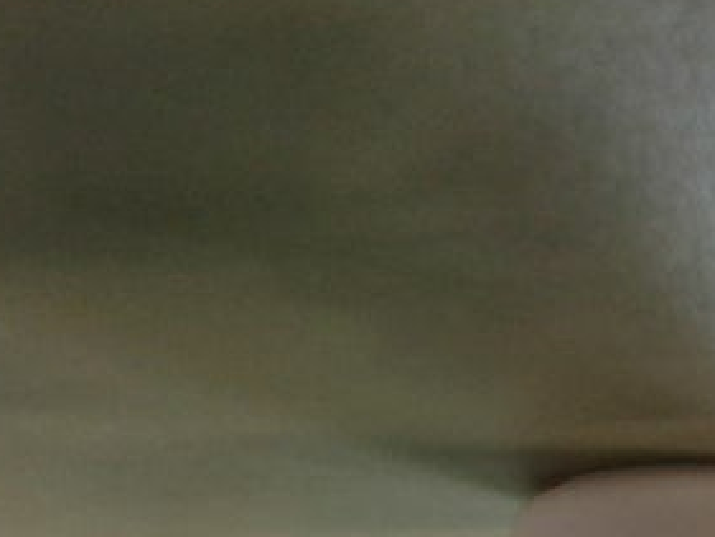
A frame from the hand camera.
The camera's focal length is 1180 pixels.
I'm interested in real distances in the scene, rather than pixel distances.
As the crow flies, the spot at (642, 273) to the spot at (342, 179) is 3.3 centimetres.
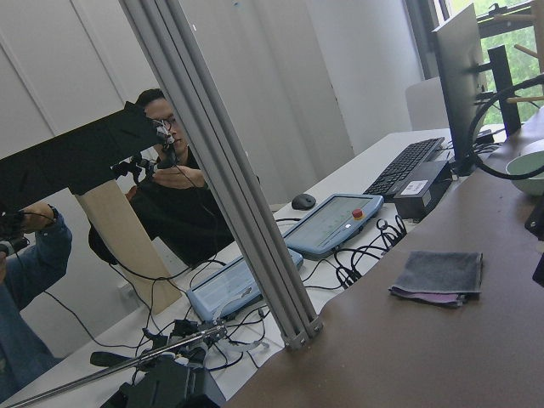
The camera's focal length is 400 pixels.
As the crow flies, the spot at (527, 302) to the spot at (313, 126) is 221.1 centimetres.
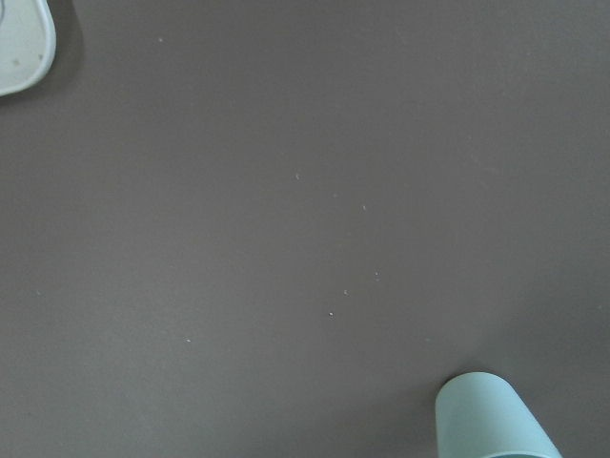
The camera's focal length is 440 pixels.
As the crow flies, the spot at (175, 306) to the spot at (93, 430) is 14.7 centimetres.
